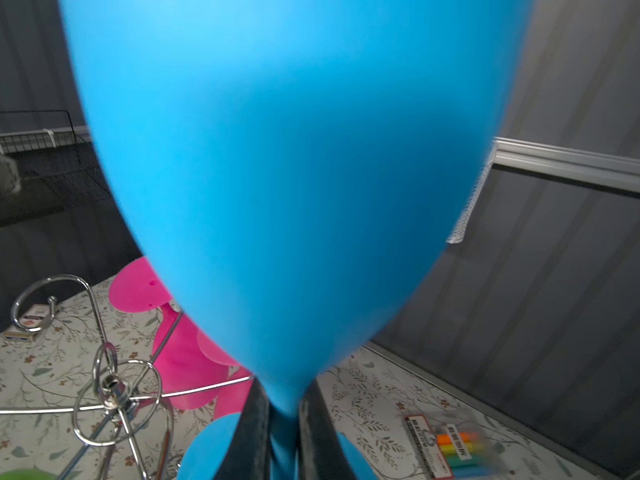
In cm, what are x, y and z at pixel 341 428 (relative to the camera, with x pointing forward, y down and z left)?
(50.6, 32.1, -3.6)

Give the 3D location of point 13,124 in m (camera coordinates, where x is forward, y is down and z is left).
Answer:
(0.473, -0.225, 0.636)

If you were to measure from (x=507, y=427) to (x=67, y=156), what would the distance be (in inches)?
42.66

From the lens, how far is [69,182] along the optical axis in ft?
1.895

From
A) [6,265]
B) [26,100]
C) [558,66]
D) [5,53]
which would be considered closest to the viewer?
[558,66]

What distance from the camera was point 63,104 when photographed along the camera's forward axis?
541 mm

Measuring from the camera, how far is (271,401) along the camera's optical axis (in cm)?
7.4

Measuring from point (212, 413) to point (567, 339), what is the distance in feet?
2.030

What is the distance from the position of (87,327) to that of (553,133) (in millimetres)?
939

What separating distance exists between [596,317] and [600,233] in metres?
0.130

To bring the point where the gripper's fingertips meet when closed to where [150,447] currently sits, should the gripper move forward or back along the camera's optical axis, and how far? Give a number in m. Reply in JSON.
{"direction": "back", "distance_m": 0.019}

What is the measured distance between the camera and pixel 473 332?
1.876 feet

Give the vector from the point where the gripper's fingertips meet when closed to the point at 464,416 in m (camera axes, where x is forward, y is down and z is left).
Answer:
(0.463, 0.265, -0.282)

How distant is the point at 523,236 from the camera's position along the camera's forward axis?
468mm

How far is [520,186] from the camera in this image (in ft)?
1.453

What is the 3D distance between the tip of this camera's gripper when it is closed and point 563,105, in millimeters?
486

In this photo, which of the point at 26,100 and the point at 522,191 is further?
the point at 26,100

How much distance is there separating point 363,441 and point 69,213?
0.836 m

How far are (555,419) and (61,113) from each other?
1.176 meters

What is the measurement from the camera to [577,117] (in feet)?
1.271

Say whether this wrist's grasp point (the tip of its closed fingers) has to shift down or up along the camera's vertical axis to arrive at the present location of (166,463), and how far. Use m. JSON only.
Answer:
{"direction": "down", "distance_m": 0.278}

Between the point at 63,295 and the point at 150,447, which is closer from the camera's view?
the point at 150,447

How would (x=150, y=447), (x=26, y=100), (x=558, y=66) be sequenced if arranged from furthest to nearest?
(x=26, y=100) > (x=558, y=66) > (x=150, y=447)

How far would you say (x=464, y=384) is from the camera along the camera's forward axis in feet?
2.064

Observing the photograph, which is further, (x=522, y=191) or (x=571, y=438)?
(x=571, y=438)

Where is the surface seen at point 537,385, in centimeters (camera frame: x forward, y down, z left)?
(55.4, 24.8, -39.1)

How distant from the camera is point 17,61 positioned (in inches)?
17.96
